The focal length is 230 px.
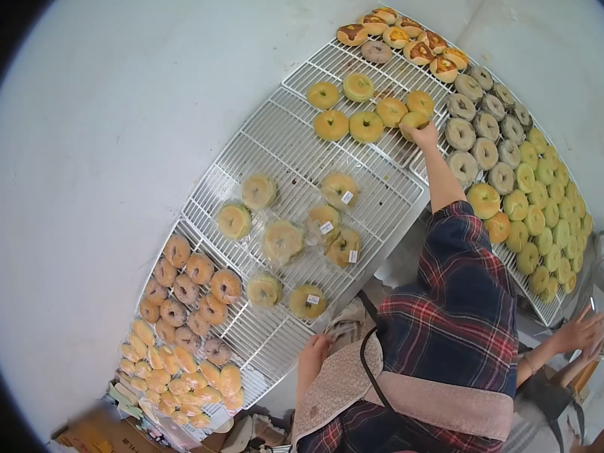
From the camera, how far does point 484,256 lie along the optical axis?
215mm

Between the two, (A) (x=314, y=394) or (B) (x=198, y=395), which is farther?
(B) (x=198, y=395)

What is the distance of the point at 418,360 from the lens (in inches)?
7.75

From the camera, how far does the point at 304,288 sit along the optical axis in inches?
23.83

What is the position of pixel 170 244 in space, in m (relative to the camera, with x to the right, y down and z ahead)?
(-0.427, 0.054, 0.661)

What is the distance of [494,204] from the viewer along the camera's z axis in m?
0.494

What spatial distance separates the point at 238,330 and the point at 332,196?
0.502 m

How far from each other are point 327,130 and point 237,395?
903mm

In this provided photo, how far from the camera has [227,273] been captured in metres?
0.629

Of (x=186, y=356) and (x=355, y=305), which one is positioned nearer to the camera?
(x=355, y=305)

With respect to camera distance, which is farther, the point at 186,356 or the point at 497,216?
the point at 186,356

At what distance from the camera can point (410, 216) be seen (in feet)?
1.961

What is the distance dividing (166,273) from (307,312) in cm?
47.3

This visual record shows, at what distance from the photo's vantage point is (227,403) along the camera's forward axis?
0.619 metres

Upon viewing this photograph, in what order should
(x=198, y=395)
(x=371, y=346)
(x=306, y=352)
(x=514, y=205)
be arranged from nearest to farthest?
1. (x=371, y=346)
2. (x=306, y=352)
3. (x=514, y=205)
4. (x=198, y=395)

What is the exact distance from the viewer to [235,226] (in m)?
0.619

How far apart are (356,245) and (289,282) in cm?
21.3

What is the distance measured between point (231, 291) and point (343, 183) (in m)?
0.428

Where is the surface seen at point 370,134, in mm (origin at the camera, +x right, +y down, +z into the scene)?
(180, -250, 573)

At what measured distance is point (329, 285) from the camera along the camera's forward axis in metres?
0.626

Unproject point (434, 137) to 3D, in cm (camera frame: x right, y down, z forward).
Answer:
(31.2, -21.8, 46.1)

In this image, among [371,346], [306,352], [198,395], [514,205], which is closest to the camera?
[371,346]

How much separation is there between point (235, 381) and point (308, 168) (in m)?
0.733
